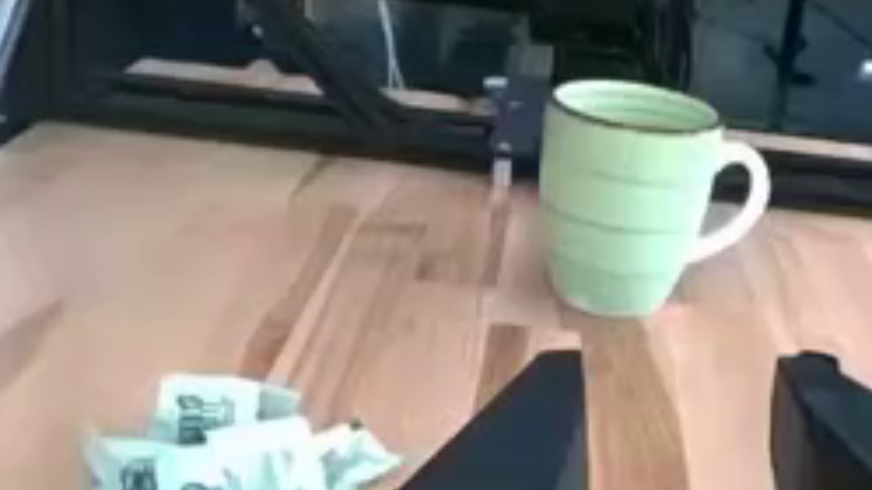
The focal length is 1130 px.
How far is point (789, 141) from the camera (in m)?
0.901
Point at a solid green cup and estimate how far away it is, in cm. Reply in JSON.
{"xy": [642, 152], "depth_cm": 53.2}
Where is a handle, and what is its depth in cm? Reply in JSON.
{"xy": [744, 152], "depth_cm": 59.6}
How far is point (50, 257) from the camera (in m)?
0.561
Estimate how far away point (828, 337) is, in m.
0.583
